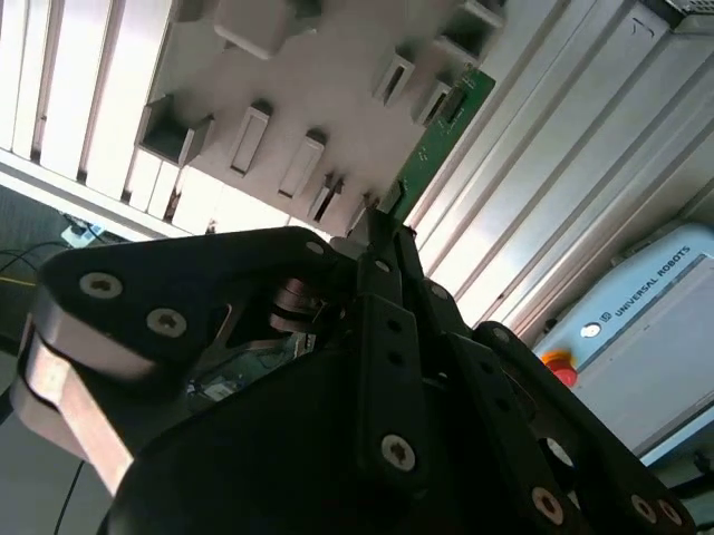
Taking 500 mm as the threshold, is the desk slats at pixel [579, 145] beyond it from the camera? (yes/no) no
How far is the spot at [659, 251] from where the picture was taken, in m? 0.362 m
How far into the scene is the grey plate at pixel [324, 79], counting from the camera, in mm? 330 mm
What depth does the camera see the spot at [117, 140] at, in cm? 36.9 cm
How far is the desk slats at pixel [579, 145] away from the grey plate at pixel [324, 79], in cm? 21.0 cm
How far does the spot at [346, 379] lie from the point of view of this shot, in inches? 3.3 in
